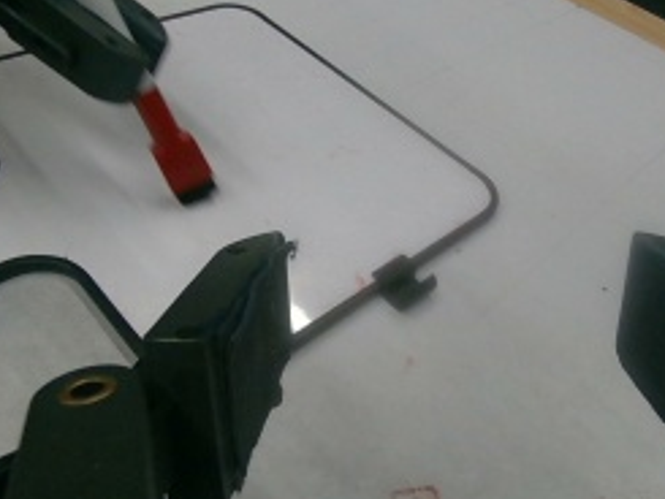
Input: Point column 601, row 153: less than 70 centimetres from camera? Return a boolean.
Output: true
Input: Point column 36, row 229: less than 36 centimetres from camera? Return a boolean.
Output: true
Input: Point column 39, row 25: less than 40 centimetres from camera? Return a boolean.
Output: true
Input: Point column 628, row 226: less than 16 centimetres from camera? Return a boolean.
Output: false
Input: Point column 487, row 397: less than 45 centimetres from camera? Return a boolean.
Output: true
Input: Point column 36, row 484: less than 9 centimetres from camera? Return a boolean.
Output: true
